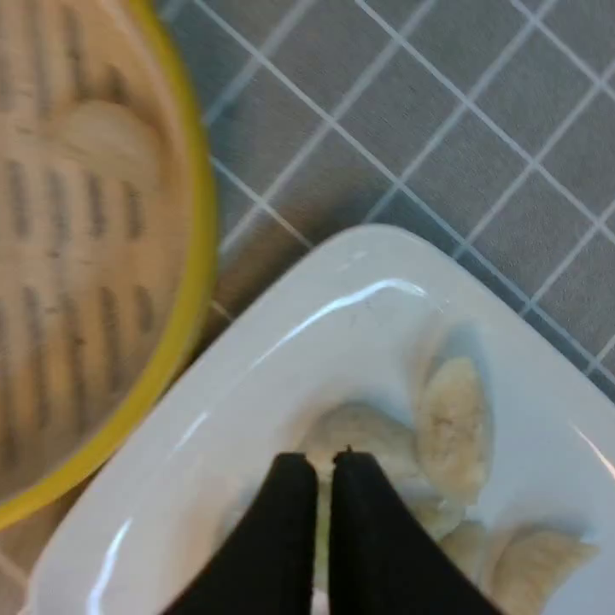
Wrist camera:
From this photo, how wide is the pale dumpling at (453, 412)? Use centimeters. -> 3.0 cm
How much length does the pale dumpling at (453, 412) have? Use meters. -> 0.059 m
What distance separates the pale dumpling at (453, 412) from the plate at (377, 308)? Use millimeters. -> 53 mm
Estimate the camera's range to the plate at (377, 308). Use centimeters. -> 32.3 cm
